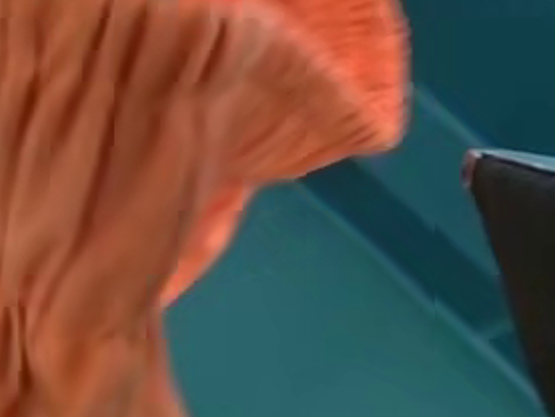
Prompt: Distance of the surface at [223, 103] from camera < 10 cm? Format: JSON
Response: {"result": true}

Prompt: Now find how far the surface at [99, 319] is from the surface at [45, 307]. (Unit: cm) Format: JSON
Response: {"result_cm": 0.5}

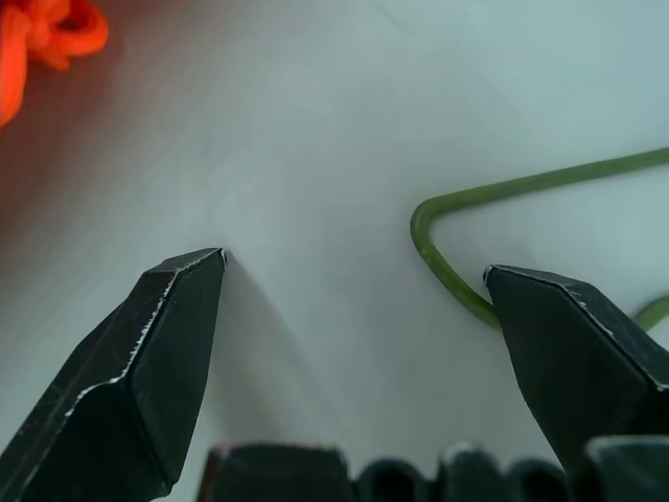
Prompt: Distance of the surface at [169, 245] from camera < 6 cm? Format: JSON
Response: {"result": false}

Prompt: Now find how far the surface at [477, 256] is from the surface at [617, 166]. (Unit: cm) Format: JSON
Response: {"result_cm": 5.0}

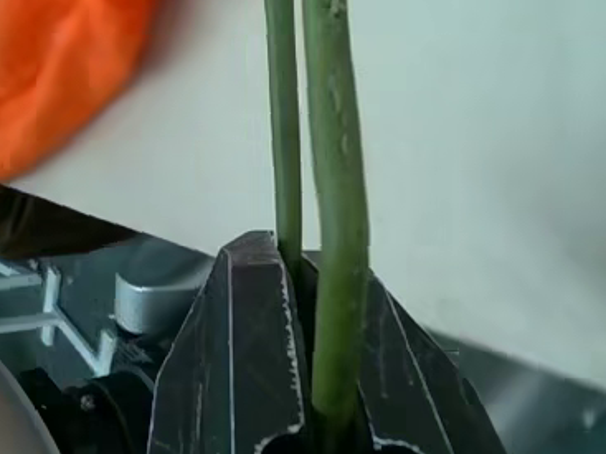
Prompt: Distance of the surface at [146, 162] from camera < 10 cm? Format: JSON
Response: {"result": false}

Prompt: Now find how far the surface at [572, 350] is from the surface at [405, 375]. (Unit: cm) Format: JSON
Response: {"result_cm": 8.0}

